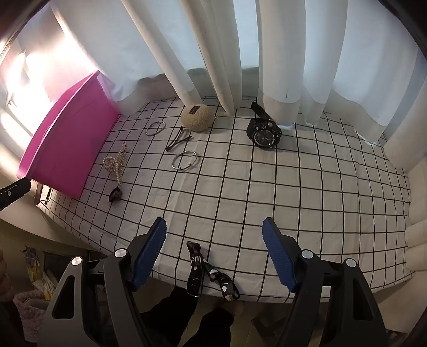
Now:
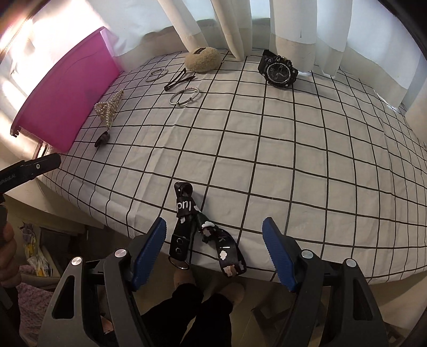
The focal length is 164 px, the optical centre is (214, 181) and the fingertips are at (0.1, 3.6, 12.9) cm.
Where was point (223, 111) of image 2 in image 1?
[218, 178]
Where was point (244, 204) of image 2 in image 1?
[236, 254]
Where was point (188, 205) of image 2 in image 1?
[198, 259]
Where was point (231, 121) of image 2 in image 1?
[225, 188]
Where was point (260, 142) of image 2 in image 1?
[247, 207]
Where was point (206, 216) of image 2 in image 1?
[211, 264]
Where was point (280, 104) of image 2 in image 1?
[264, 168]
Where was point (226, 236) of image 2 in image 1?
[225, 277]
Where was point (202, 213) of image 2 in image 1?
[208, 263]
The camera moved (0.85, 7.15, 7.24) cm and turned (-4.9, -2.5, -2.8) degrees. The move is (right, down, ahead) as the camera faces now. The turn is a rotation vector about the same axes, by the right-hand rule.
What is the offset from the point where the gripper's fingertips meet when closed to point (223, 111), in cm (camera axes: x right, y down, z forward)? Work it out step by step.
Same point in image 1: (218, 178)
Lens distortion: too large to triangulate
Estimated depth ~ 22.3 cm
Right of the camera ~ 1.4 cm
Down from the camera ~ -10.3 cm
Offset = (right, down, depth) - fingertips = (1.4, -10.3, 22.3) - (0.1, 3.6, 12.9) = (1.3, -13.9, 9.4) cm
Between the fingers? no
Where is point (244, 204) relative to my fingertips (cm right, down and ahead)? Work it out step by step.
Same point in image 1: (236, 254)
Lens distortion: too large to triangulate
Estimated depth ~ 17.2 cm
Right of the camera ~ 3.3 cm
Down from the camera ~ 2.4 cm
Offset = (right, down, depth) - fingertips = (3.3, 2.4, 17.2) - (0.1, 3.6, 12.9) = (3.2, -1.2, 4.3) cm
Between the fingers? no
